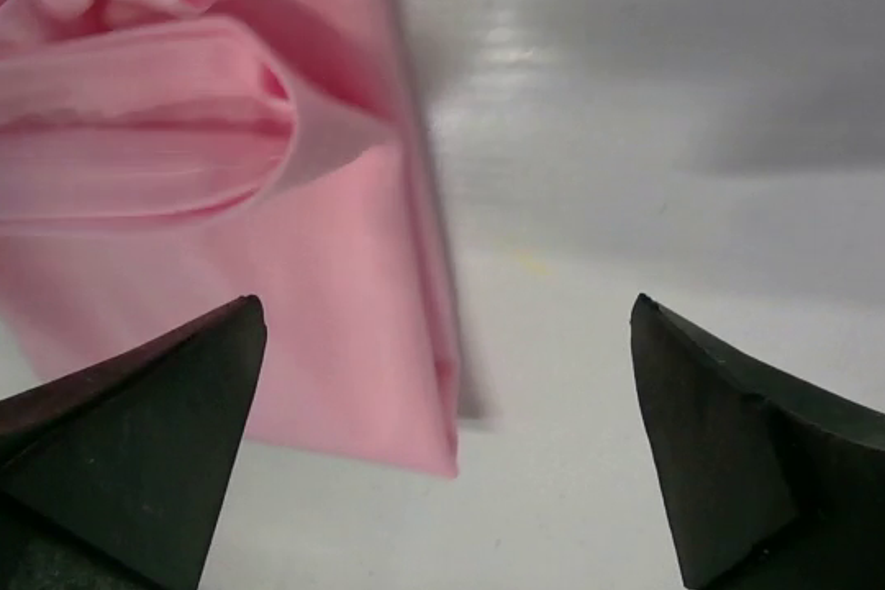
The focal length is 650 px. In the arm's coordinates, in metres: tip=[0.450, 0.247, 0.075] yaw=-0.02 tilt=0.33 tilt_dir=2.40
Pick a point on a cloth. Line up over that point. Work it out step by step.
Cloth: at (176, 130)
Where the gripper would land: (495, 190)
Offset right in the picture ≈ -0.084 m
Offset up in the picture ≈ 0.021 m
Picture right, in the arm's axes = (cos(yaw), sin(yaw)) = (cos(-0.02), sin(-0.02)) = (1.000, -0.020)
Picture up, in the arm's axes = (-sin(yaw), cos(yaw)) = (0.020, 1.000)
Move = offset right × picture right + offset up × picture up = -0.084 × (1.000, -0.020) + 0.021 × (0.020, 1.000) = (-0.084, 0.023) m
New position = tip + move = (0.450, 0.247) + (-0.084, 0.023) = (0.366, 0.270) m
Length of the move = √((-0.084)² + 0.023²) = 0.087 m
Lined up before the move (within 0.02 m)? 0.087 ≥ 0.02, so no
